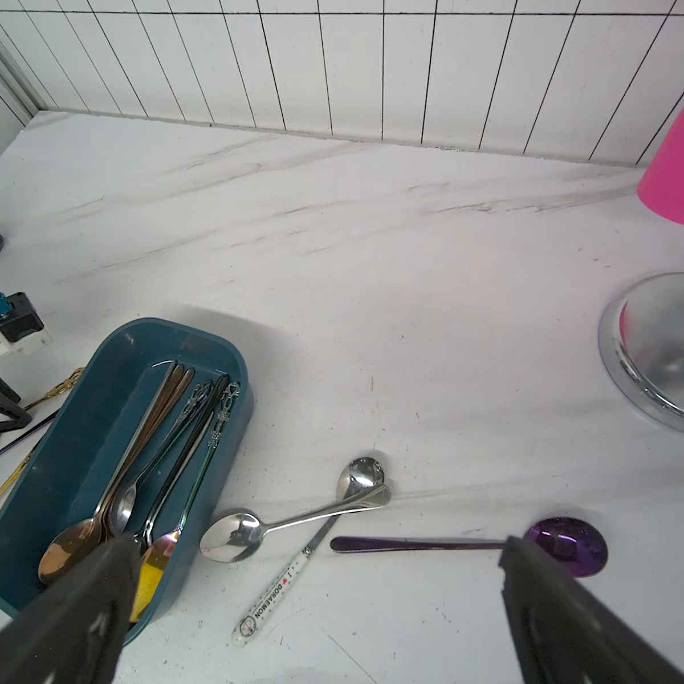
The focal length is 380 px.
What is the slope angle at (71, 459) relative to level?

Approx. 83 degrees

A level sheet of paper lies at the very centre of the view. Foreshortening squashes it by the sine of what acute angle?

Approx. 62 degrees

